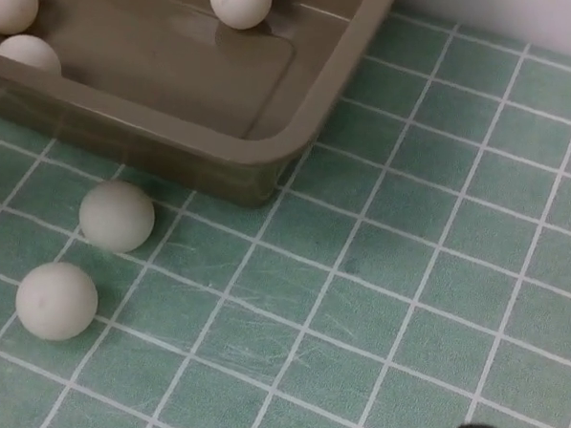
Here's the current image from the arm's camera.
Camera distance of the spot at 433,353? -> Looks like 452mm.
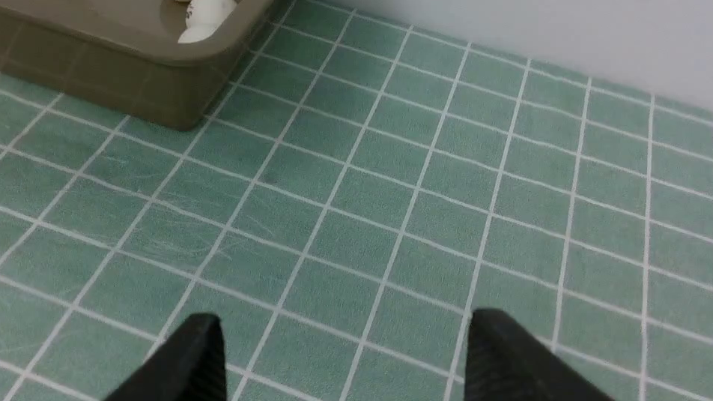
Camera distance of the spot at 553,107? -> Looks like 508mm.
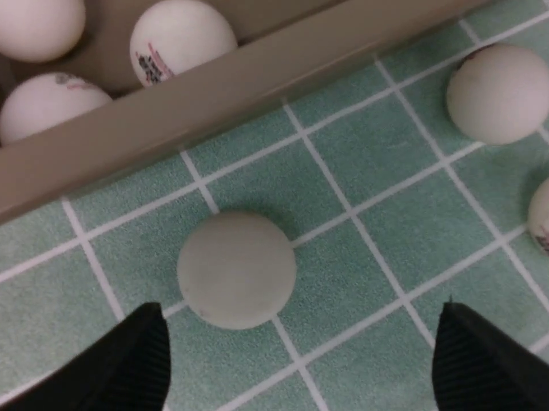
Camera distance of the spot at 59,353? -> Looks like 188mm.
